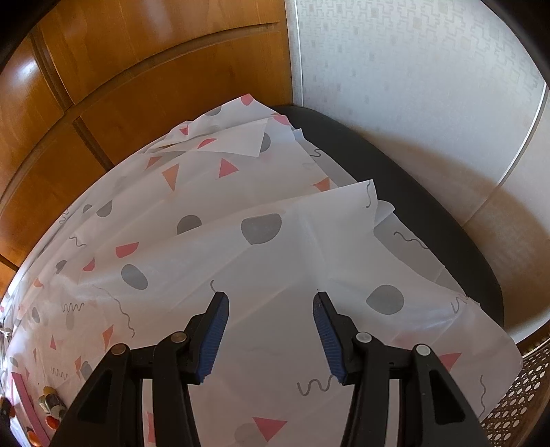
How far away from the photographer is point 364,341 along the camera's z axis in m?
0.070

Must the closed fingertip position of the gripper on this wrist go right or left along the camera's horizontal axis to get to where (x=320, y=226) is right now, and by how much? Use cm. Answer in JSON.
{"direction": "right", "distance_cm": 3.5}

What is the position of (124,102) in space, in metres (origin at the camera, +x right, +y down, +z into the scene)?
(-0.221, -0.210, 0.212)

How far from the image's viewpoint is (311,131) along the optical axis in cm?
28.9

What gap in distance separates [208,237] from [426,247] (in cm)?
21.7

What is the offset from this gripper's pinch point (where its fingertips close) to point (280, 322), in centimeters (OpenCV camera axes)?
(0.7, 3.1, 3.6)

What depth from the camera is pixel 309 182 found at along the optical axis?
0.777ft

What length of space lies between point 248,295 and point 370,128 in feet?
0.998

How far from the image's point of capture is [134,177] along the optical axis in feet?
0.896

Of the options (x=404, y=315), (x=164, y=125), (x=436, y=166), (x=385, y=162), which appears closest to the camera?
(x=404, y=315)

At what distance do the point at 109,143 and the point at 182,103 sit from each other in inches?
5.45

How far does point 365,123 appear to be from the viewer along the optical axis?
27.7 cm

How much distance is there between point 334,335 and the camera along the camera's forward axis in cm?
7.7

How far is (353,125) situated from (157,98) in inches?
12.83

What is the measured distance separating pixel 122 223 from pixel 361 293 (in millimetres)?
274

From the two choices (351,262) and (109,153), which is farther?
(109,153)

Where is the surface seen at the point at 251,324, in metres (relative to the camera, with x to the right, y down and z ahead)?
(-0.016, 0.070, 0.167)

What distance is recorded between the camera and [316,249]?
15.2 centimetres

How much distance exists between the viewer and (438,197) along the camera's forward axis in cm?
22.6

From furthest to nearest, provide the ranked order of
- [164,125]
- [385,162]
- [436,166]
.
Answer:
1. [164,125]
2. [385,162]
3. [436,166]

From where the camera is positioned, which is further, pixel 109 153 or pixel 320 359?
pixel 109 153

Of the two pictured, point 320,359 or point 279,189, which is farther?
point 279,189

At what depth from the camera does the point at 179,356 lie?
0.215ft

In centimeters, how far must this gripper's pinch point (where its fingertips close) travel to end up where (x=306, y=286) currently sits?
5.2

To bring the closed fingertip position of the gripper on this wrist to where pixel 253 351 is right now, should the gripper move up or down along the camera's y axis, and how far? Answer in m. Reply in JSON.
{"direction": "down", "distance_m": 0.055}

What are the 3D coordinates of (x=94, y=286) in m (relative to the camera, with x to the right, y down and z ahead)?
(-0.206, 0.053, 0.180)

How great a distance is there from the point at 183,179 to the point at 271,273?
163 mm
